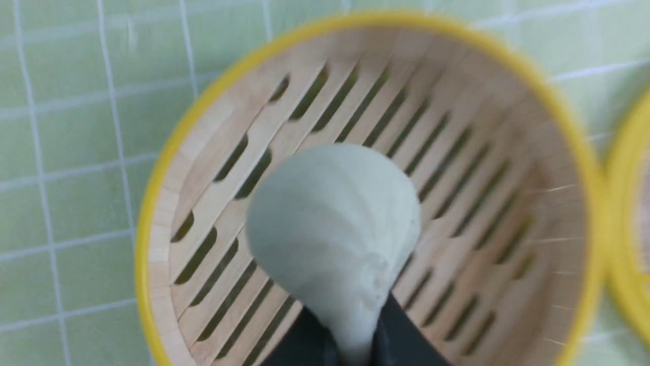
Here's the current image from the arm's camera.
**Question:** What is the depth value of the spot at pixel (208, 259)?
**Answer:** 9.4 inches

**Question:** Find the distance between the spot at pixel (534, 139) and the spot at pixel (0, 135).
**Answer:** 12.2 inches

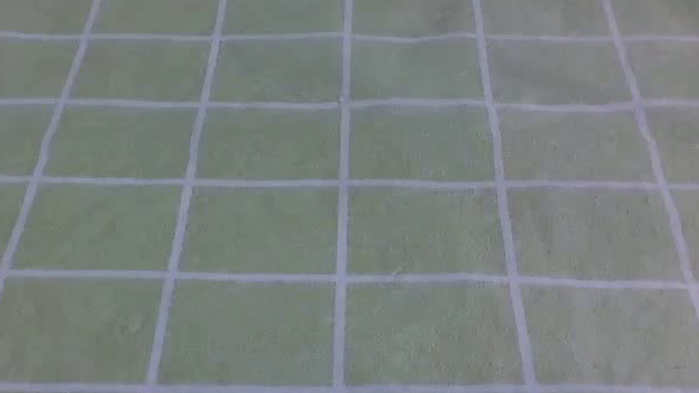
**Question:** What is the depth value of the spot at pixel (677, 197)?
**Answer:** 12.4 inches

**Question:** Find the distance between the spot at pixel (552, 359) and the spot at pixel (230, 8).
**Answer:** 7.6 inches

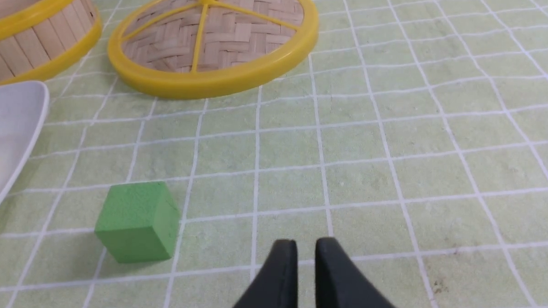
**Question:** What is the depth value of the spot at pixel (413, 168)?
**Answer:** 11.3 inches

**Question:** Find the distance between the spot at pixel (213, 284) and the spot at pixel (413, 168).
**Answer:** 6.1 inches

